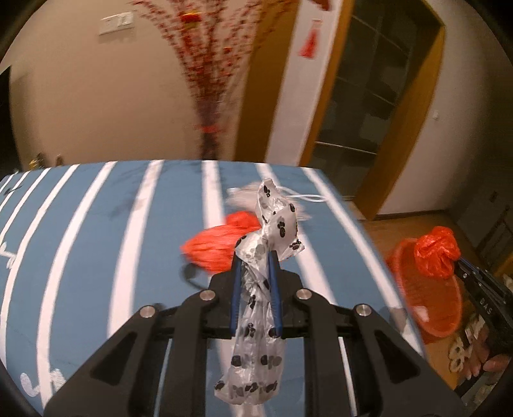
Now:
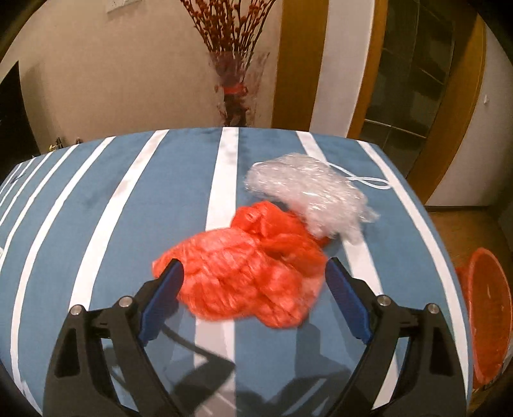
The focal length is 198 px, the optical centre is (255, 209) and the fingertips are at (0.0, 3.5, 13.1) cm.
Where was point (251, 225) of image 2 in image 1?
[237, 223]
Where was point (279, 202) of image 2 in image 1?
[251, 212]
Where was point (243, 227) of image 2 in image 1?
[233, 224]
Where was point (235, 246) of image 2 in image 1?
[231, 233]
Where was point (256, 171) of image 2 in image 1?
[235, 194]
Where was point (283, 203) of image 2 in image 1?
[253, 212]
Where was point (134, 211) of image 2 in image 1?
[154, 220]
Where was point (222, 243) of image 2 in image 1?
[224, 232]
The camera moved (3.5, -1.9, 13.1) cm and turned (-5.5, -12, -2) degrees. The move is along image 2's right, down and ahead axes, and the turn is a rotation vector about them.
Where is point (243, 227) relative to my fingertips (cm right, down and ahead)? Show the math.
Match in image 1: (233, 224)
Lens distortion: small
Corrected for the turn = (233, 224) rotated by (5.5, 12, 2) degrees = (274, 205)
Shift in x = 274 - 243 = 31 px
Pixels from centre = 274 - 255 = 19 px
Depth = (focal length * move right - pixels from centre * move ahead) / shift = (198 * 3.5 - 19 * 13.1) / 31 = (693 - 248.9) / 31 = 444.1 / 31 = 14.3 cm
Right of the camera = (x - centre x) * depth / focal length = (243 - 255) * 14.3 / 198 = -0.9 cm
Down from the camera = (y - centre y) * depth / focal length = (227 - 209) * 14.3 / 198 = 1.3 cm
From the fingertips = (right, down, depth) - fingertips = (-0.9, 1.3, 14.3) - (0.0, 3.5, 13.1) = (-0.9, -2.2, 1.2) cm
Between the fingers? no
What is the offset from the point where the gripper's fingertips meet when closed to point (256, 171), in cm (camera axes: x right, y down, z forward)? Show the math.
Match in image 1: (235, 194)
Lens distortion: too large to triangulate
Estimated depth ~ 16.8 cm
Right of the camera = (x - centre x) * depth / focal length = (256 - 255) * 16.8 / 198 = 0.1 cm
Down from the camera = (y - centre y) * depth / focal length = (171 - 209) * 16.8 / 198 = -3.2 cm
From the fingertips = (right, down, depth) - fingertips = (0.1, -3.2, 16.8) - (0.0, 3.5, 13.1) = (0.1, -6.7, 3.7) cm
Between the fingers? no
